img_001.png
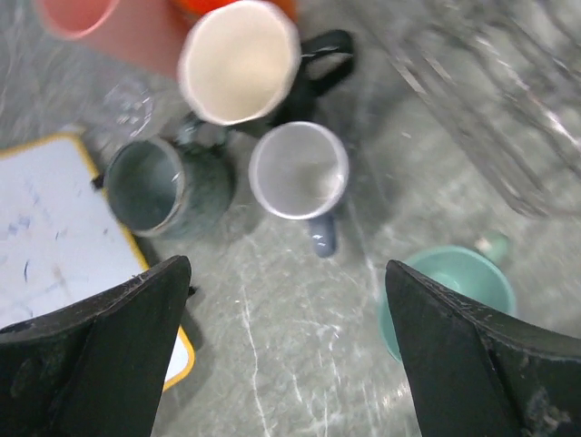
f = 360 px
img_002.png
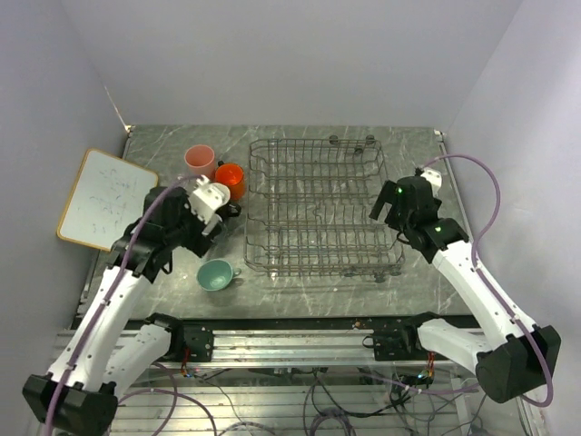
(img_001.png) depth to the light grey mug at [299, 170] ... 13.1in.
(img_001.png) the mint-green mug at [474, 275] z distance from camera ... 11.5in.
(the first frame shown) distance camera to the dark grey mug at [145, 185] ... 13.5in.
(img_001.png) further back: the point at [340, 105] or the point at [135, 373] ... The point at [340, 105].
